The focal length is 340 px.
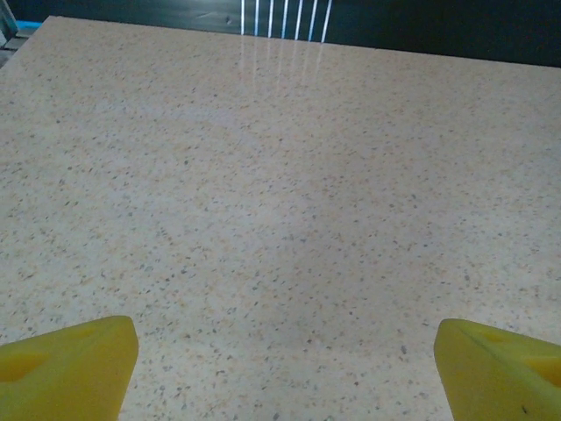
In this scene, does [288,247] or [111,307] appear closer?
[111,307]

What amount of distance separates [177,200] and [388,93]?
28.4cm

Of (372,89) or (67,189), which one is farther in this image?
(372,89)

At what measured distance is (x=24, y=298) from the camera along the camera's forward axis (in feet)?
0.743

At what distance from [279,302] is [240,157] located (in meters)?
0.145

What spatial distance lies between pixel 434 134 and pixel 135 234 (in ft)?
1.042

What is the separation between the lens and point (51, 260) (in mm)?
244

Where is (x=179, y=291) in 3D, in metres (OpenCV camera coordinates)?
(-0.071, 0.057, 0.240)

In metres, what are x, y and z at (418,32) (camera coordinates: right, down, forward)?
(0.189, -0.243, 0.462)

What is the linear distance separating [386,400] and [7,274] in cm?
26.7

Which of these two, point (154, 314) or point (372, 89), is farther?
point (372, 89)

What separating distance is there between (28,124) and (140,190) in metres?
0.144

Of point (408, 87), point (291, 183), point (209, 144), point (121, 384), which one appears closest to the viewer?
point (121, 384)

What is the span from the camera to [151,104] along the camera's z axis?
358 mm

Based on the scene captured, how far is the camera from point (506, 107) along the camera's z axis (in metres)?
0.418

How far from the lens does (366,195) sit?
1.017 feet

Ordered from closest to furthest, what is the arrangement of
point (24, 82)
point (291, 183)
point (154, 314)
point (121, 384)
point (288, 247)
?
point (121, 384), point (154, 314), point (288, 247), point (291, 183), point (24, 82)

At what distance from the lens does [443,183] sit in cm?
32.9

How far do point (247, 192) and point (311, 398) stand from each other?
6.56 inches

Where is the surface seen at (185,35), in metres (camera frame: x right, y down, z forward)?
(-0.126, -0.231, 0.449)

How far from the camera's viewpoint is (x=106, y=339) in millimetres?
77

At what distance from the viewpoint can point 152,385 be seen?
0.203m

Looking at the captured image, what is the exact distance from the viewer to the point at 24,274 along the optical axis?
0.775 ft
